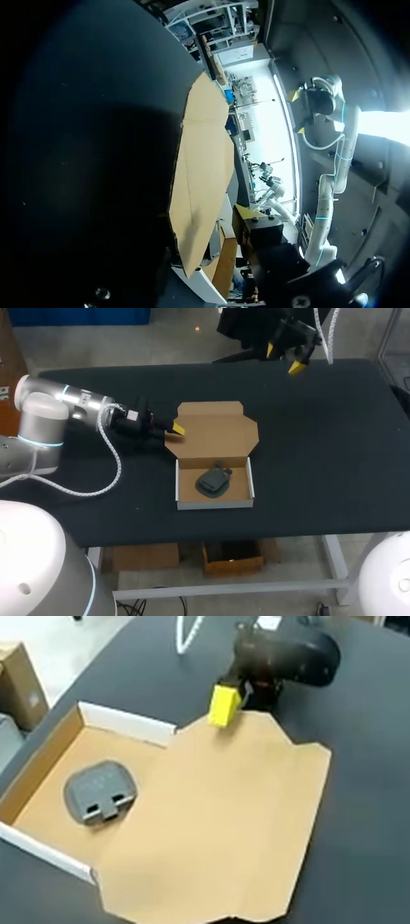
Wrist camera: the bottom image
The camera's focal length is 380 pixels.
more distant of the open brown cardboard box @ (212,824) / the dark grey metal phone stand @ (99,792) = dark grey metal phone stand
the dark grey metal phone stand @ (99,792) aperture needed (cm) = 8
real distance the dark grey metal phone stand @ (99,792) to the open brown cardboard box @ (212,824) (cm) = 14
